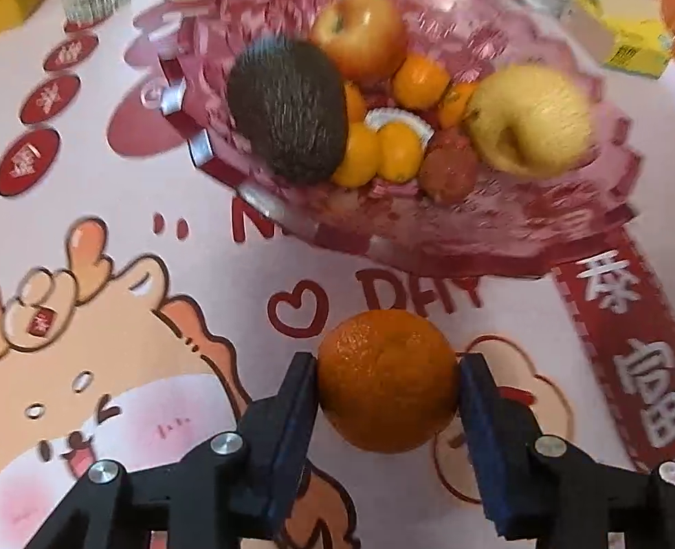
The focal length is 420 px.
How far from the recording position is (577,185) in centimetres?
20.5

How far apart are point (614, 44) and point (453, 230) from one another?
38.6 centimetres

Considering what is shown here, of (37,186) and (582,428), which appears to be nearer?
(582,428)

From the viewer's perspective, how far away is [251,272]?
0.686ft

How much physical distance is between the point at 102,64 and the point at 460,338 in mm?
337

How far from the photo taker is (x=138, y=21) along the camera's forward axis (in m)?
0.314

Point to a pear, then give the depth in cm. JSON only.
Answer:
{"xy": [529, 119], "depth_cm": 18.5}

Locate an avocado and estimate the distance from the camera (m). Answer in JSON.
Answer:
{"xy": [288, 109], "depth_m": 0.169}

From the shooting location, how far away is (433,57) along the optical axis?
0.291m

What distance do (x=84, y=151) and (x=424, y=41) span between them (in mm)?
261

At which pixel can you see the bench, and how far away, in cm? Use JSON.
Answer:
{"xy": [122, 219], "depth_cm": 21.4}

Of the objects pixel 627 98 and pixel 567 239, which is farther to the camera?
pixel 627 98

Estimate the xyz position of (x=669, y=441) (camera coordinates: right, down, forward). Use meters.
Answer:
(0.198, 0.106, 0.183)

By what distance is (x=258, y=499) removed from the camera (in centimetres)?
7.0

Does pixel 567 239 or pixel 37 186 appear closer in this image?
pixel 567 239

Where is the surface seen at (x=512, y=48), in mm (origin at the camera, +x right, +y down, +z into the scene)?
(130, -172, 269)

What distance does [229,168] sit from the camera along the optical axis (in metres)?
0.151

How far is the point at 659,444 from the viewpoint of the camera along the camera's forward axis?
182 millimetres

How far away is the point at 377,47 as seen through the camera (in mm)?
223

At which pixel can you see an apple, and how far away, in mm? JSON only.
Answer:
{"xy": [359, 22], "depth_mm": 216}

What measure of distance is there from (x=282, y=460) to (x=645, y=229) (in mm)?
318
